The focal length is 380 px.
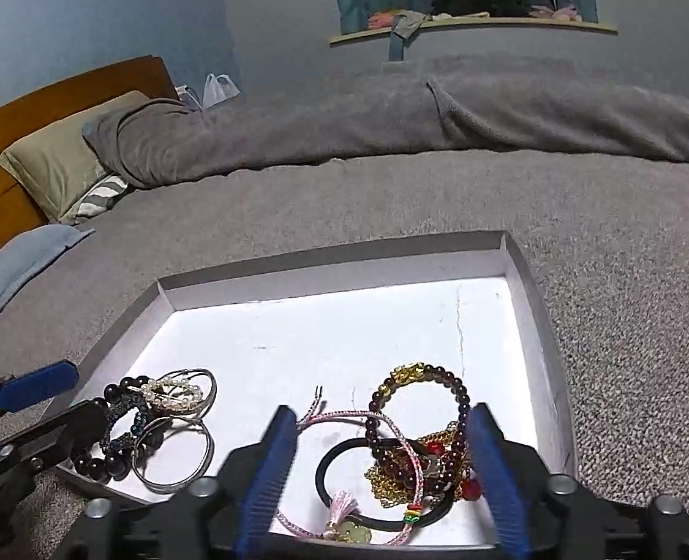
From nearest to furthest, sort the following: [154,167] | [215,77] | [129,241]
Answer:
[129,241] → [154,167] → [215,77]

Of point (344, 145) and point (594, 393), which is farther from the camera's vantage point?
point (344, 145)

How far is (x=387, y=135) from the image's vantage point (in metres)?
0.598

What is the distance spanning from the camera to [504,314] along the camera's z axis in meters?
0.206

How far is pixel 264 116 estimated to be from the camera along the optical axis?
0.781 metres

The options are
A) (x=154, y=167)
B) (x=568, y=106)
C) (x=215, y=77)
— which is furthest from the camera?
(x=215, y=77)

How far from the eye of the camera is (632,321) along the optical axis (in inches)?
6.82

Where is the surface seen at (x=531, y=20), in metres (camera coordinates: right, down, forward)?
(0.939, -1.432, 1.477)

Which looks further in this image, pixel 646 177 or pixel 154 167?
pixel 154 167

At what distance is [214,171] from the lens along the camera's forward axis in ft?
2.630

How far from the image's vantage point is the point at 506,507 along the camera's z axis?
6.8 centimetres

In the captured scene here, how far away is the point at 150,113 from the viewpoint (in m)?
1.062

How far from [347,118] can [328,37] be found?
1721mm

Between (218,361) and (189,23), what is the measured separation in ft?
7.479

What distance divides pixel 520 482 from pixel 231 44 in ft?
8.633

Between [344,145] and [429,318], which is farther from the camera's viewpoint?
[344,145]

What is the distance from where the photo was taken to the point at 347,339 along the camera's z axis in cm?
22.5

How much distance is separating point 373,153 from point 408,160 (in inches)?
3.62

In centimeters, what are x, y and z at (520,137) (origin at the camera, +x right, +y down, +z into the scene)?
(25.6, -22.0, 49.1)

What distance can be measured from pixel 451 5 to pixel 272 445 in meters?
2.296

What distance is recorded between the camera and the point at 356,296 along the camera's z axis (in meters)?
0.262

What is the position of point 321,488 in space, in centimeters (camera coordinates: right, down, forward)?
(-1.1, 8.8, 14.3)

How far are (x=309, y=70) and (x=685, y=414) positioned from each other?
2.397 meters
